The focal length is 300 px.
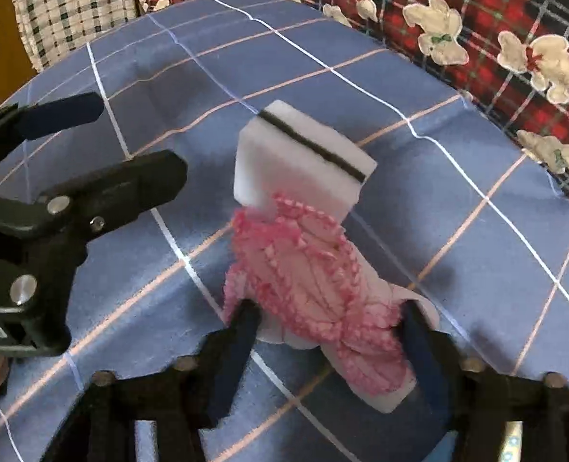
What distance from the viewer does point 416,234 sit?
6.45 inches

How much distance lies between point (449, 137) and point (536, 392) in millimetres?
203

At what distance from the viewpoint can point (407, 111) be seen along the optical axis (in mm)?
210

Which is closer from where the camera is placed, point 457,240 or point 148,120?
point 457,240

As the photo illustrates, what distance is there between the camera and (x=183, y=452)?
1.90 inches

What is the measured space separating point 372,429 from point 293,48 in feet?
1.006

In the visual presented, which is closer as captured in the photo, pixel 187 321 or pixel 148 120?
pixel 187 321

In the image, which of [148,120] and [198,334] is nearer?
[198,334]

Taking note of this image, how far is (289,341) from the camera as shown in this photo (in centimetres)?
12.4

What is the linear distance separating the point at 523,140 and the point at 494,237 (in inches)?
4.76

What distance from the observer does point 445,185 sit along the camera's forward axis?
181mm

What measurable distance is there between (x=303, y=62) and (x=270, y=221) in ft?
0.618

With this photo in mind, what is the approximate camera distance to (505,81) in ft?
0.575

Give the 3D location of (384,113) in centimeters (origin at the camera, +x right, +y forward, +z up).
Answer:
(7.5, 20.8, 9.2)

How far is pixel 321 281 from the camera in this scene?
4.25 inches

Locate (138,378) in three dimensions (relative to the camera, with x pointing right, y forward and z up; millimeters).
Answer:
(-45, 73, -43)

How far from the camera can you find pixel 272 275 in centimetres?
11.2

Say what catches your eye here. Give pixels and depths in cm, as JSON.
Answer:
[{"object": "white sponge", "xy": [299, 162], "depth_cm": 10.9}, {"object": "pink scrubber", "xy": [319, 283], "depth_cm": 10.8}]
